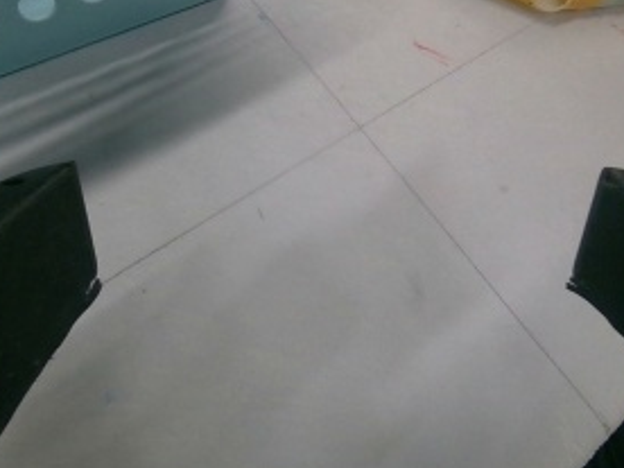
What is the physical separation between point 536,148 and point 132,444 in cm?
14.5

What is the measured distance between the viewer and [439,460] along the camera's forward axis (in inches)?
4.76

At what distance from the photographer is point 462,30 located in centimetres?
17.3

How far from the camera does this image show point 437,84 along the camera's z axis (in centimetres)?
16.2

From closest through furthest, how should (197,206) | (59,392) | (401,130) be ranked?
(59,392), (197,206), (401,130)

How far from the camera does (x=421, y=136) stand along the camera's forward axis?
15.4 cm

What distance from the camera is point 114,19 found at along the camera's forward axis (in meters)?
0.139

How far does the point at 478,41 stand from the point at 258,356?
0.131m

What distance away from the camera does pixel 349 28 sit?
164 millimetres

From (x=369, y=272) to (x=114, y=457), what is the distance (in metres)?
0.076

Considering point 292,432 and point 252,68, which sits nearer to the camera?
point 292,432

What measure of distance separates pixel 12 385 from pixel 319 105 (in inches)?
4.45

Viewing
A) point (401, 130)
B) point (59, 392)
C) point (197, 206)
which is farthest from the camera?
point (401, 130)

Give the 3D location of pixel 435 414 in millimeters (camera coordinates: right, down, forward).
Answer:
(31, 46, 125)

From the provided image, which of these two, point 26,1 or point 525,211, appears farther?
point 525,211

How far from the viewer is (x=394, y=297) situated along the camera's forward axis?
134 millimetres

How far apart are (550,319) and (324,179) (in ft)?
0.246

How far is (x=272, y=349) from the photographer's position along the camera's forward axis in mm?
123

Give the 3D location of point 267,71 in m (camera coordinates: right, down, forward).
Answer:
(-0.014, -0.051, 0.152)

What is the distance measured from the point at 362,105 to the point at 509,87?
0.054 m

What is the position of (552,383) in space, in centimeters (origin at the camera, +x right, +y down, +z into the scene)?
(6.5, 4.0, 13.3)

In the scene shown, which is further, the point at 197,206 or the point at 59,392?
the point at 197,206

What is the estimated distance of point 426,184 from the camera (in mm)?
148
